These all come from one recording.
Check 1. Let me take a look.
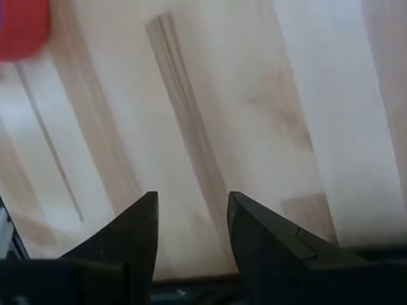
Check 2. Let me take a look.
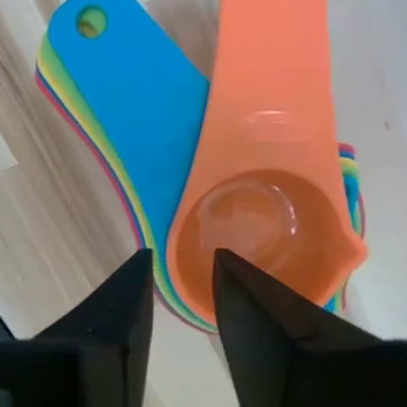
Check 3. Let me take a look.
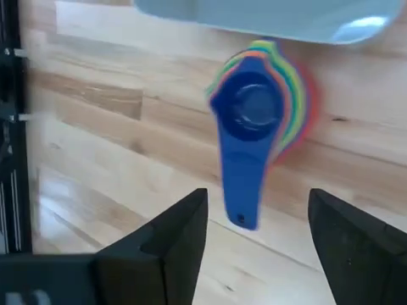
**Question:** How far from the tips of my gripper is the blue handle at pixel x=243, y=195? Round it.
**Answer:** roughly 4 inches

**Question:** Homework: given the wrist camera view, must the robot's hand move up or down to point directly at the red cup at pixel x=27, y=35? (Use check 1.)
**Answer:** up

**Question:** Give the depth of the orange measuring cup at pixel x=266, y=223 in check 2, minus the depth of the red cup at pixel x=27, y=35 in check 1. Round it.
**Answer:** -4 inches

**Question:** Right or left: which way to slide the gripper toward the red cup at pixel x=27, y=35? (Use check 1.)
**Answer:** left

